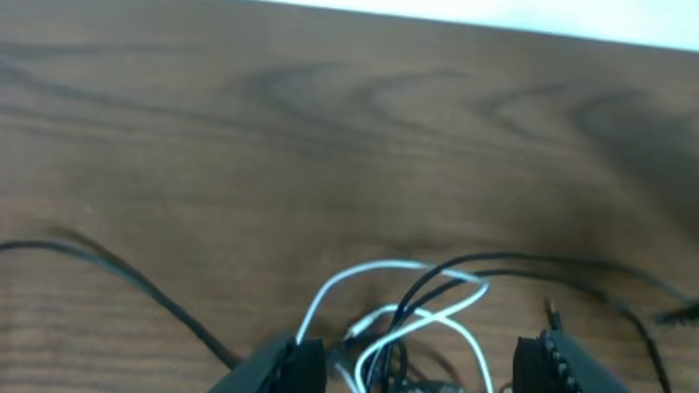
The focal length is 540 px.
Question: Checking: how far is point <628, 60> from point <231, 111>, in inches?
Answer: around 16 inches

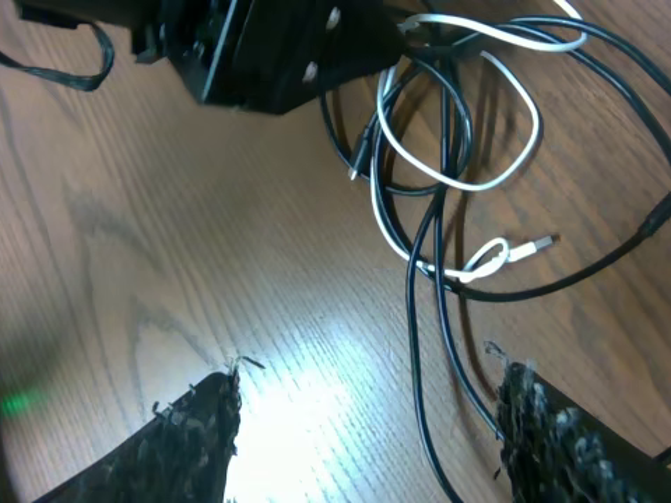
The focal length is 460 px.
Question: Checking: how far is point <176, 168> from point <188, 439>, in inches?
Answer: around 12 inches

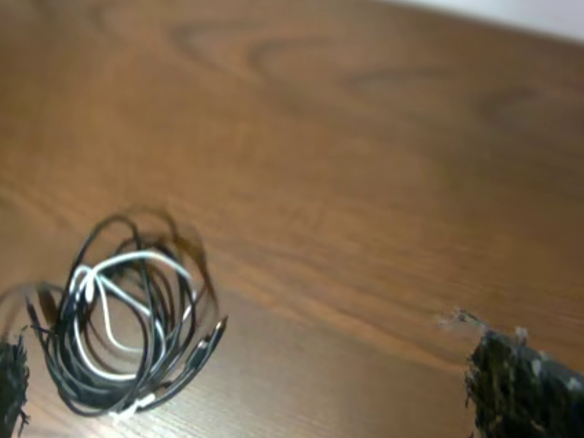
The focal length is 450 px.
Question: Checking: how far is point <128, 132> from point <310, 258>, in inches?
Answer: around 9 inches

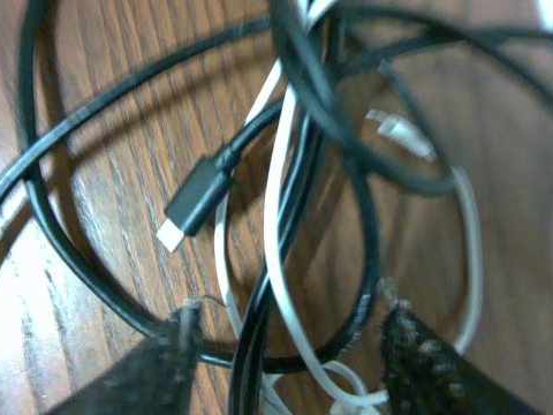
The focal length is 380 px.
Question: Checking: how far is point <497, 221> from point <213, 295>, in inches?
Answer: around 4 inches

